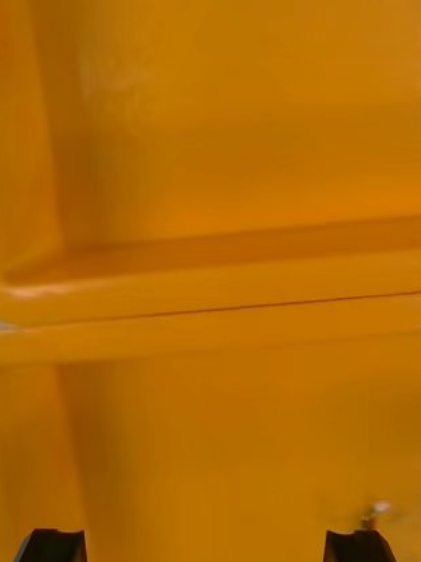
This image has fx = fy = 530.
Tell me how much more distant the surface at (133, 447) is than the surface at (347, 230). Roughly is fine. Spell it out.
Four centimetres
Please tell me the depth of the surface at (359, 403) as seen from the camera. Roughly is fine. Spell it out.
Twenty-six centimetres
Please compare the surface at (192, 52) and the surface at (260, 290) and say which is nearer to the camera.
The surface at (260, 290)
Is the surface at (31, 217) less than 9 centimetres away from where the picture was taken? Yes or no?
No
